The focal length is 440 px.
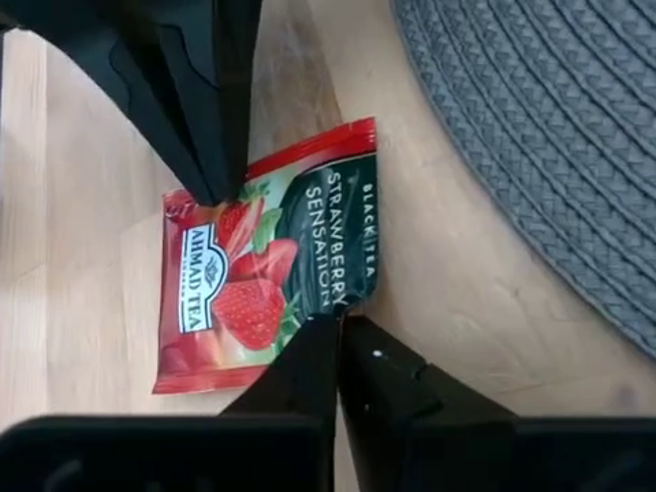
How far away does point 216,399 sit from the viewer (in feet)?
0.427

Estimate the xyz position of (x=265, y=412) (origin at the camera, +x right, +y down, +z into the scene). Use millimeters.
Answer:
(-8, 22, 58)

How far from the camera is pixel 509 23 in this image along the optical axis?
110 mm

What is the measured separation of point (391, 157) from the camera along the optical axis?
0.119 m

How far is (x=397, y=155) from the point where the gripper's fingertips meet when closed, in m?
0.047

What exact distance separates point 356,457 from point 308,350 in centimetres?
2.6

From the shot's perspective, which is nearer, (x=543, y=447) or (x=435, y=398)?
(x=543, y=447)

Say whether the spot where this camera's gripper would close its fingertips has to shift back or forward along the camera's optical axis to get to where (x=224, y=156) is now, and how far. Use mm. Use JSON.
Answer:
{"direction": "forward", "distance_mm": 20}

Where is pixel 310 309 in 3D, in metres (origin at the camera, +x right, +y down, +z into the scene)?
(-0.005, 0.016, 0.113)

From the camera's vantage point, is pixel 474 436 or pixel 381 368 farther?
pixel 381 368

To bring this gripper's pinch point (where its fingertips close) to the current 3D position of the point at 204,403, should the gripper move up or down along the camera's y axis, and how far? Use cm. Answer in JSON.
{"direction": "down", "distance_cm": 2.9}

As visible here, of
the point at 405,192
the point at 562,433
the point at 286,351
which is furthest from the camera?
the point at 405,192

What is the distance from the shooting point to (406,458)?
0.061 meters

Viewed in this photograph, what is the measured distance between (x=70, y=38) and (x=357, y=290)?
112 millimetres

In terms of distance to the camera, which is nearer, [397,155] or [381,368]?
[381,368]

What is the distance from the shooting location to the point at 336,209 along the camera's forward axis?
0.381ft

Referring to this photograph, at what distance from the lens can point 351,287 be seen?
109mm

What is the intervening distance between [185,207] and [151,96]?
36 millimetres

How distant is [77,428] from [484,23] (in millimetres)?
121

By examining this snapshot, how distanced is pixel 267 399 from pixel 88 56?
4.79 inches

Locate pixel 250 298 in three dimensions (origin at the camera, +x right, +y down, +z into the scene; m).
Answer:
(-0.022, 0.015, 0.125)

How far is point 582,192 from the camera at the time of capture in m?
0.095

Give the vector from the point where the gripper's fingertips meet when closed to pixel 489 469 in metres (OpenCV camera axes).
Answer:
(0.013, 0.001, -0.068)

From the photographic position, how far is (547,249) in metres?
0.097

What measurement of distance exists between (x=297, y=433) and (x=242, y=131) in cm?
11.2

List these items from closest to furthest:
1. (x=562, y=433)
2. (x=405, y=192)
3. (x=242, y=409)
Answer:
1. (x=562, y=433)
2. (x=242, y=409)
3. (x=405, y=192)

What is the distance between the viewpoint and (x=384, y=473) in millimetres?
71
